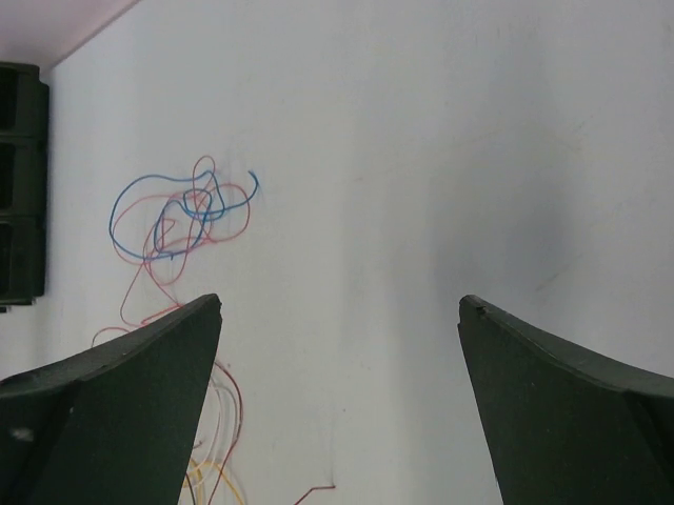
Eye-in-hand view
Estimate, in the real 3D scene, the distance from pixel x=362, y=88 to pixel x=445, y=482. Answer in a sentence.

The actual distance between pixel x=362, y=88 and pixel x=445, y=482 is close to 28.7cm.

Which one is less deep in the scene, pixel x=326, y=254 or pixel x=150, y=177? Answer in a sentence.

Between pixel x=326, y=254 and pixel x=150, y=177, the one that comes first in depth is pixel x=326, y=254.

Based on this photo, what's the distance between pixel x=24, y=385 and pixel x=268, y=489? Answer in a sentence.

The straight-line distance between pixel x=24, y=385 and pixel x=268, y=489 is 31.6cm.

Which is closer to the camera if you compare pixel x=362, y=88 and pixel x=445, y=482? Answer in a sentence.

Between pixel x=362, y=88 and pixel x=445, y=482, the one more in the foreground is pixel x=445, y=482.

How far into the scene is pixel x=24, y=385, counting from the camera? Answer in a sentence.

Pixel x=24, y=385 has a depth from the camera of 7.0cm.

